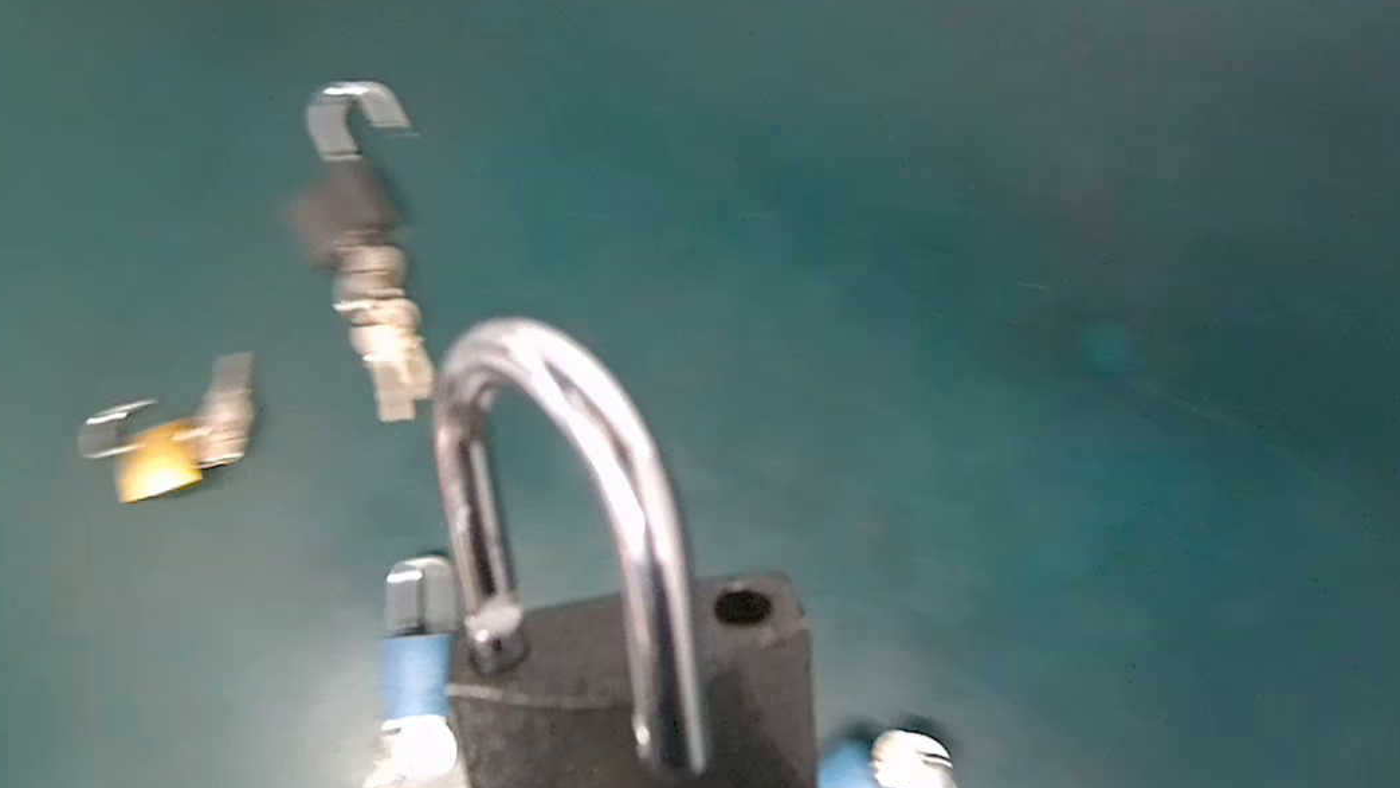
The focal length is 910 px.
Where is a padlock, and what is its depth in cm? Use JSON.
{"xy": [631, 709], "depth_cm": 7.6}
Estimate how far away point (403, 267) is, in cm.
33.4
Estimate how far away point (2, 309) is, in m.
0.394
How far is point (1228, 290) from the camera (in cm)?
25.2
